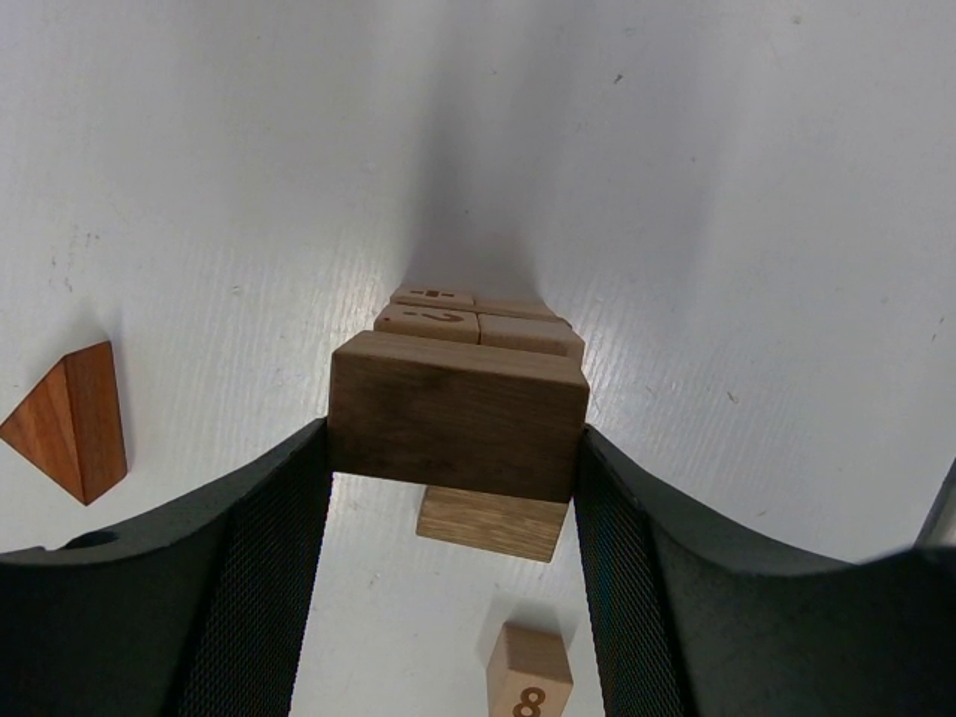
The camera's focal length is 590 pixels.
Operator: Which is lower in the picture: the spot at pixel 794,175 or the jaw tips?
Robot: The jaw tips
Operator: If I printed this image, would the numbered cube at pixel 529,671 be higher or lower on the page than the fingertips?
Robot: Lower
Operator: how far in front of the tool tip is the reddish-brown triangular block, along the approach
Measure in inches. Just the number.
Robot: 1.3
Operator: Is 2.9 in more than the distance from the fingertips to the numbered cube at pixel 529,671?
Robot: No
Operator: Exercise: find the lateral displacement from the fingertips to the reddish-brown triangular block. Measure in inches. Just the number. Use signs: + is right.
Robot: -5.8
